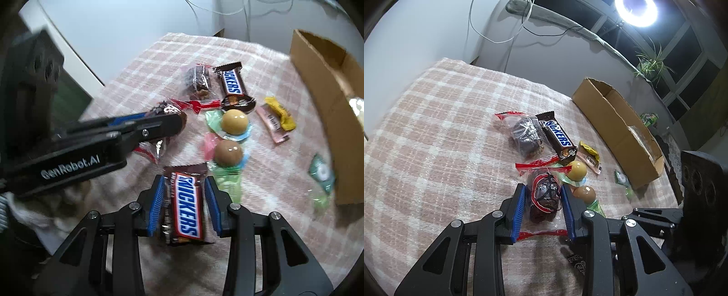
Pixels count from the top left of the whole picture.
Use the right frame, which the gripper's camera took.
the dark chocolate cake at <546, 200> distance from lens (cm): 10
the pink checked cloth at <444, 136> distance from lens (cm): 13
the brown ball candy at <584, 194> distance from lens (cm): 15
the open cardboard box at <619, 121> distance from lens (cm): 22
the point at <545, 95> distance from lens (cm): 26
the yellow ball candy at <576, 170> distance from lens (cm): 17
